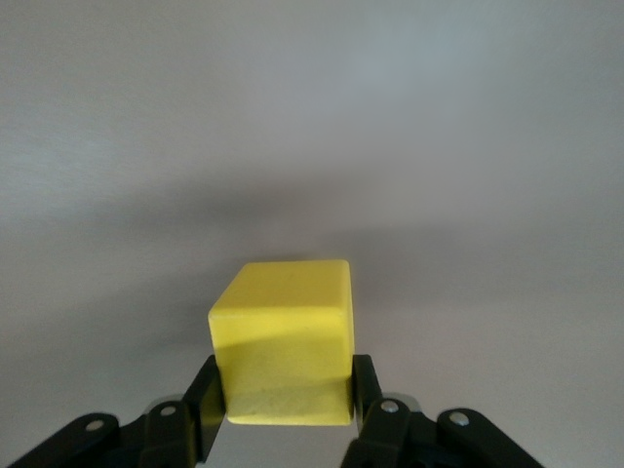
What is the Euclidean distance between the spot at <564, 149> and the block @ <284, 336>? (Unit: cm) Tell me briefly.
Somewhere around 18.0cm.
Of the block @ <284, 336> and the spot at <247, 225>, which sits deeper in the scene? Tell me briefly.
The spot at <247, 225> is the more distant one.
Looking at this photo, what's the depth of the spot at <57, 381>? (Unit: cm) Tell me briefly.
The camera is 25.0cm from the spot at <57, 381>.
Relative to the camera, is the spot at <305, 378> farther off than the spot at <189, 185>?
No
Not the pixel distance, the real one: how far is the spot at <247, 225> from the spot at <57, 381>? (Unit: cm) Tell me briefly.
Around 17.2cm, point to point.
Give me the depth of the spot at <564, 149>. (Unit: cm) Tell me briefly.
Approximately 20.0cm.
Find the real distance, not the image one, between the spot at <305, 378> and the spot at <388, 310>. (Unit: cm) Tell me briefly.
Around 10.8cm, point to point.
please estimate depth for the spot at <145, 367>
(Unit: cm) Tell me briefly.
The camera is 24.5cm from the spot at <145, 367>.
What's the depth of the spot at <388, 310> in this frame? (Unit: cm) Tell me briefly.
Its depth is about 22.8cm.
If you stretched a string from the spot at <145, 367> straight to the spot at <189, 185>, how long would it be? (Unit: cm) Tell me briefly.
It's about 12.5cm.
